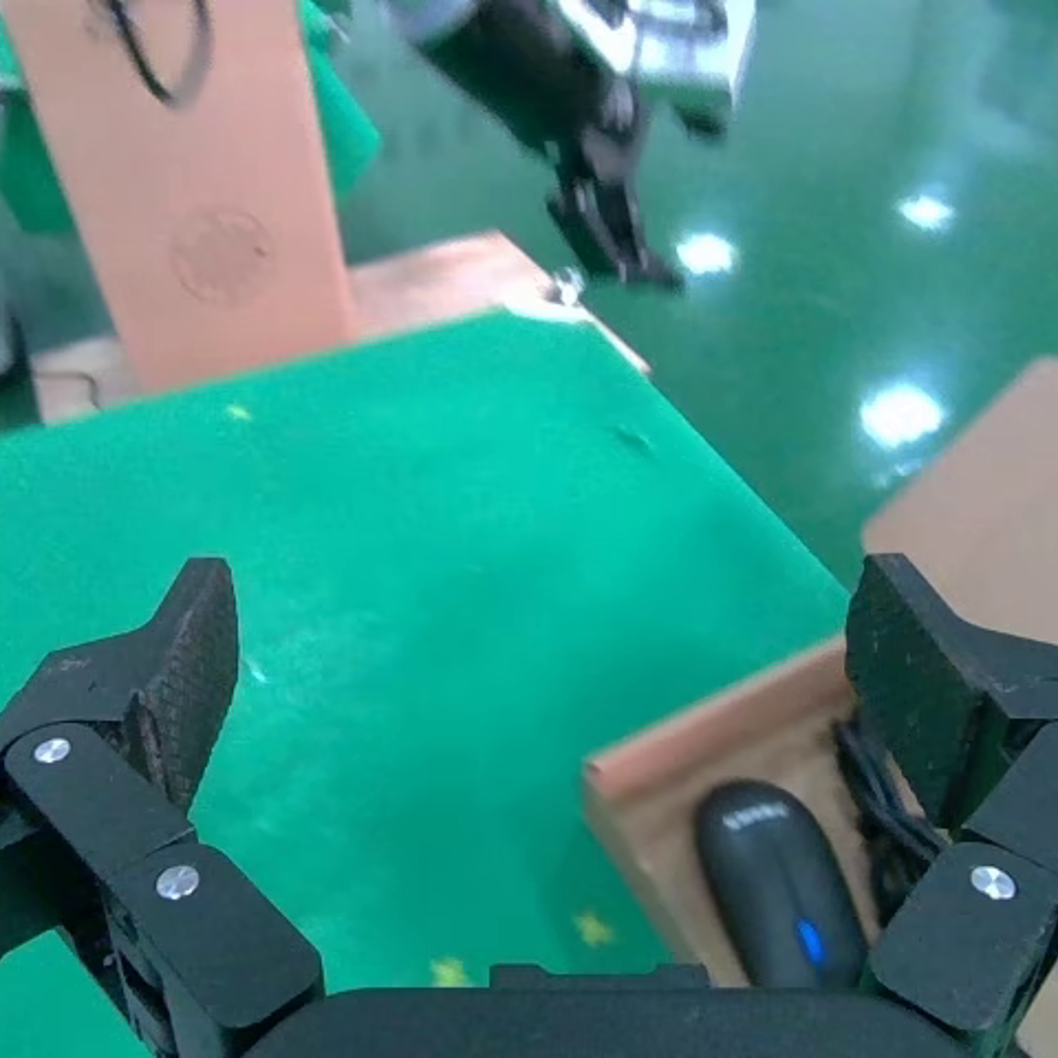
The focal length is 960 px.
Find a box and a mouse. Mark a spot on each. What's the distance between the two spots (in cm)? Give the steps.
Box: at (660, 774), depth ~ 48.1 cm
Mouse: at (781, 882), depth ~ 43.4 cm
Gap in the image plane ~ 6.0 cm
Depth gap = 48.1 - 43.4 = 4.7 cm
Distance = sqrt(gap in the image plane**2 + depth gap**2) = sqrt(6.0**2 + 4.7**2) = 7.6 cm
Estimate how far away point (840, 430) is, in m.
1.63
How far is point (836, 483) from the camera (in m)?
1.55
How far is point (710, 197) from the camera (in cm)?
221.3
